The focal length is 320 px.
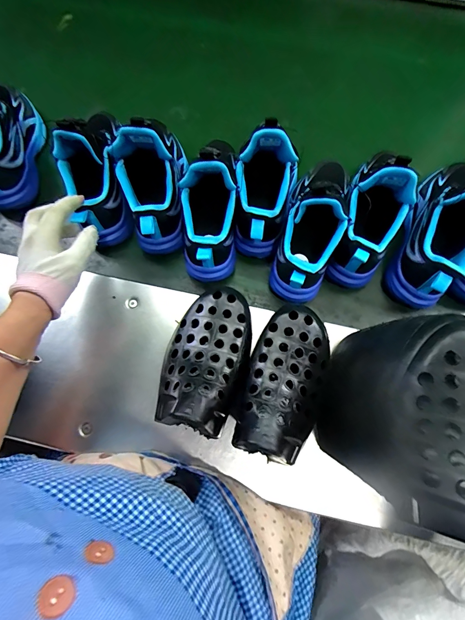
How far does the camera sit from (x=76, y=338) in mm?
452

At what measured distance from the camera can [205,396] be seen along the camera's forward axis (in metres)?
0.285

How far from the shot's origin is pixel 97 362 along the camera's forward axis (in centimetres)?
44.8

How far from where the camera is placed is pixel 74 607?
0.163 metres

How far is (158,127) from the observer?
0.497m

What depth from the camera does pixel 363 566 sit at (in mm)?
521

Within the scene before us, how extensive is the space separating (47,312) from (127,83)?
628 millimetres

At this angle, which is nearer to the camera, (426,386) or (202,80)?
(426,386)

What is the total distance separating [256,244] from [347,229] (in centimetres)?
12.9

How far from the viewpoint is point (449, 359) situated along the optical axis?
242 mm

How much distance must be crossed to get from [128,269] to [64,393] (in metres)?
0.199

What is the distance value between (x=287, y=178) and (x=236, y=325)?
240 millimetres

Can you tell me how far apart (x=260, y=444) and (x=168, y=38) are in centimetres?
75.4

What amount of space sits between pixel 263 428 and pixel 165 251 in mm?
319

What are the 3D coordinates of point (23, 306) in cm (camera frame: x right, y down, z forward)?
(-21.2, -0.4, 33.2)

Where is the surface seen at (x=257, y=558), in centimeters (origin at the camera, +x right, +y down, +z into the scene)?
(2.6, 25.3, 33.6)

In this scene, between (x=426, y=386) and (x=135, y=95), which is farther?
(x=135, y=95)

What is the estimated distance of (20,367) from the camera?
0.350 metres

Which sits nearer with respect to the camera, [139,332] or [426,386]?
[426,386]

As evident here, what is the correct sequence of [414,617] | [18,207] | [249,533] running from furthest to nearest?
[18,207]
[414,617]
[249,533]

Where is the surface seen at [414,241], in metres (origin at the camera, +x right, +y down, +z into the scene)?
(0.255, -0.096, 0.442)

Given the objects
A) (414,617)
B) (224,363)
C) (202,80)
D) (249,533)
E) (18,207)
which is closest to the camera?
(224,363)

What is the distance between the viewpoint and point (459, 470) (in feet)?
0.721
